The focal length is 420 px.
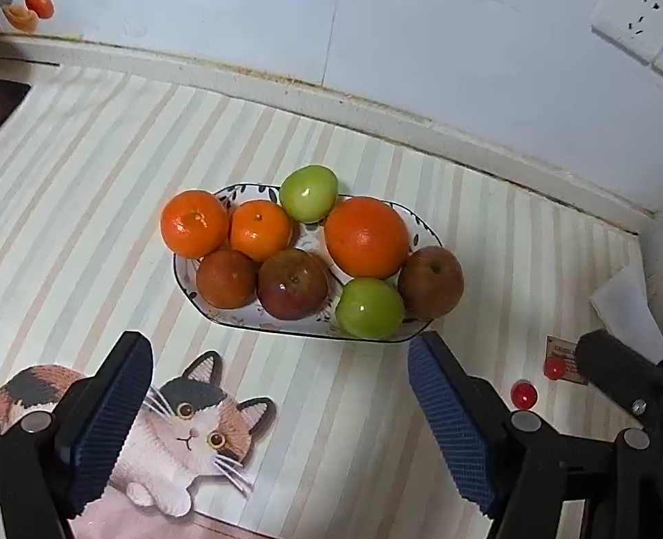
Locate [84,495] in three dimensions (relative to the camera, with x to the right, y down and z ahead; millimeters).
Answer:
(-47, 48, 65)

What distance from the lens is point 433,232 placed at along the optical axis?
1.585 feet

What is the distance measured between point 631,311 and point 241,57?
0.622 meters

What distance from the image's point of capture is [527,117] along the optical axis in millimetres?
452

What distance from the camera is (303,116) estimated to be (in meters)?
0.526

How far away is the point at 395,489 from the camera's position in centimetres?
35.8

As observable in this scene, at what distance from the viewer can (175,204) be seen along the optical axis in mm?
358

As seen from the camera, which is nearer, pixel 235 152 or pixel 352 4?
pixel 352 4

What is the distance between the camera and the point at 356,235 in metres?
0.380

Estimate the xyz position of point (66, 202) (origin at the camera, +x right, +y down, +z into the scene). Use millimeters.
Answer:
(-309, -73, 417)

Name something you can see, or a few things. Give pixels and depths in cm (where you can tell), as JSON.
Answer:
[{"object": "striped mat", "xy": [70, 198], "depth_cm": 42.1}, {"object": "oval dish", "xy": [402, 217]}]

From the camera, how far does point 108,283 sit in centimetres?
39.0

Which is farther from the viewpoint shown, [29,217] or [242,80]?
[242,80]

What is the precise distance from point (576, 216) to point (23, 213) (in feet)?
2.428

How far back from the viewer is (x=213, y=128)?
1.621 ft

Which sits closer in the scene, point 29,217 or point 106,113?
point 29,217

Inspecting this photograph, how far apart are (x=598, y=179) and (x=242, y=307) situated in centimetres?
50.3

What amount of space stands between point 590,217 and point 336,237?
42.0 centimetres
